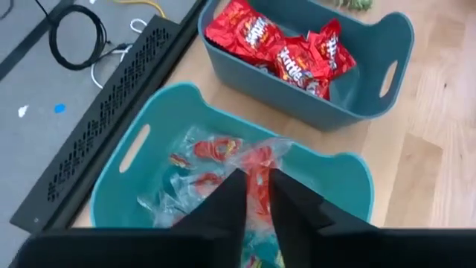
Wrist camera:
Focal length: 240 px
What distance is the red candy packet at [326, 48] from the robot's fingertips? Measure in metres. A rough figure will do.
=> 0.23 m
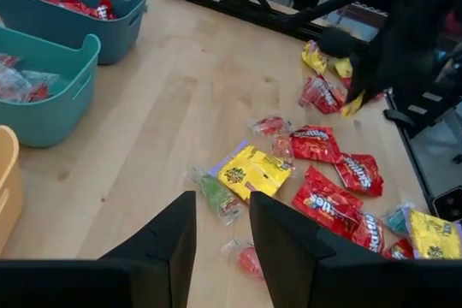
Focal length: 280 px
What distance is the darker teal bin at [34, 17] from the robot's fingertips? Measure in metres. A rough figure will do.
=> 0.40 m
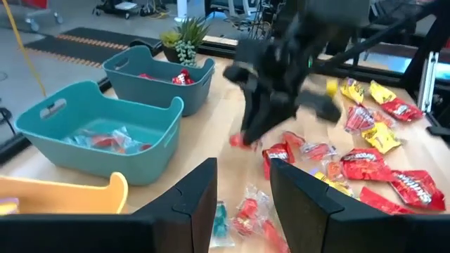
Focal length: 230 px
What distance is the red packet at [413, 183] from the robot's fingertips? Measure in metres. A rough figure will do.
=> 0.37 m
